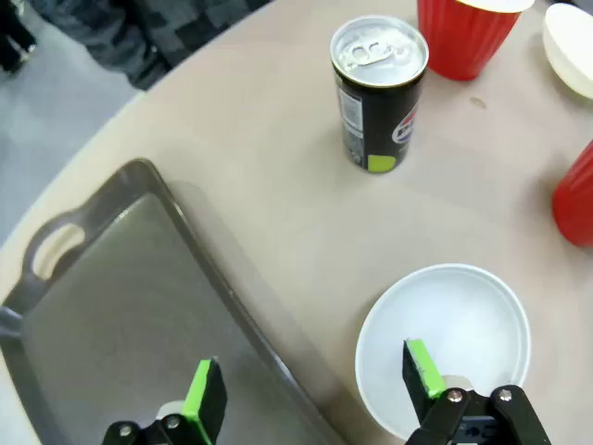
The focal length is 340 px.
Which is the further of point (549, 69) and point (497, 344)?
point (549, 69)

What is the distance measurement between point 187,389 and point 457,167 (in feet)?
0.915

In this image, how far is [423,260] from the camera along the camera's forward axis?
0.239 m

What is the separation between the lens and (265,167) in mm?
261

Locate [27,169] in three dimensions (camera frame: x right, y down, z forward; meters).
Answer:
(-1.267, -0.293, 1.260)

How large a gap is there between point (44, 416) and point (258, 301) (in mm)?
247

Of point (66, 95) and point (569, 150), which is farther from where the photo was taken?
point (66, 95)

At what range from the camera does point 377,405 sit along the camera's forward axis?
192 mm

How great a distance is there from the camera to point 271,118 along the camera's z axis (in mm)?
269

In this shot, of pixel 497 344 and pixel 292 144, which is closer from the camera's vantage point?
pixel 497 344

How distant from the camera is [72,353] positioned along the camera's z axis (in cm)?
23.5

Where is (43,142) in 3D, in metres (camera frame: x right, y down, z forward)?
(-1.190, -0.423, 1.282)

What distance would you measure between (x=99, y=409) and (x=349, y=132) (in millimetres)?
296

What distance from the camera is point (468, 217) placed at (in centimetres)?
24.4

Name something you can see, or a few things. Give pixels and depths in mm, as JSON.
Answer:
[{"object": "nearby bowl", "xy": [446, 342], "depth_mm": 207}]

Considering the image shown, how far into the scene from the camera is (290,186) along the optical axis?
0.841ft

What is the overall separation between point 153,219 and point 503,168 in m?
0.300

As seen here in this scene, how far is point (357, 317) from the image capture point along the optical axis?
0.769ft
